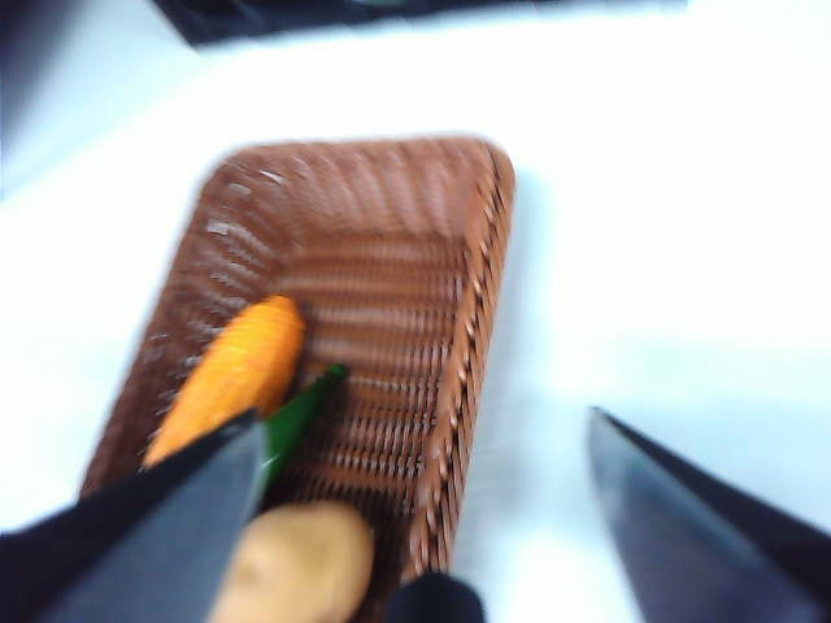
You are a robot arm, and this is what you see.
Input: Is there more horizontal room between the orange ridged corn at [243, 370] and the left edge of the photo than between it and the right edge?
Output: no
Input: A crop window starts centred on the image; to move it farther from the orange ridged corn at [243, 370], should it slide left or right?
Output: right
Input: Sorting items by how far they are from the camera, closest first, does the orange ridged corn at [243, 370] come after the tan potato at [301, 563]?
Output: yes
